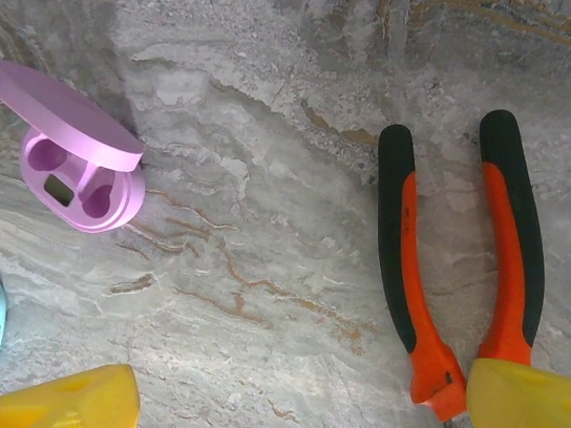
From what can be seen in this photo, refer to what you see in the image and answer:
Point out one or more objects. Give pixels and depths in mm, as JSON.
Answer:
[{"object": "pliers", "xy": [508, 259], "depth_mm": 137}, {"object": "pink case", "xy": [78, 175], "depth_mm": 176}]

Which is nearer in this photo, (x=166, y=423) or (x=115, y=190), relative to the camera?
(x=115, y=190)

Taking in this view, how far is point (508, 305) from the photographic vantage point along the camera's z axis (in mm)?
137

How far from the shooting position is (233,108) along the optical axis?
17.6 cm

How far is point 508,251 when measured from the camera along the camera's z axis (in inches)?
5.37

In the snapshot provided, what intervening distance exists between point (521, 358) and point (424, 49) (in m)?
0.12

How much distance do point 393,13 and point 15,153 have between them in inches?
7.34

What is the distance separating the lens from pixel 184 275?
0.608 feet

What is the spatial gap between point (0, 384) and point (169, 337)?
105 millimetres

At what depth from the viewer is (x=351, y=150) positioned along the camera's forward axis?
0.539 feet

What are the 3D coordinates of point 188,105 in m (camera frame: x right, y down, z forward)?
(-0.042, -0.047, 0.181)

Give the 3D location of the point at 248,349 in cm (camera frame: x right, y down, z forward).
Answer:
(-1.6, 6.0, 18.0)

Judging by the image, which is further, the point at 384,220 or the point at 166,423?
the point at 166,423

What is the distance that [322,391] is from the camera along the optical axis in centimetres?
17.2

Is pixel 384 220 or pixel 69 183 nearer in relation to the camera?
pixel 384 220

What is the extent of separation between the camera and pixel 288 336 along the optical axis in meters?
0.17

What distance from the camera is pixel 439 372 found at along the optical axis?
5.51 inches

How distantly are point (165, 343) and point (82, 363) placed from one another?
1.89 inches
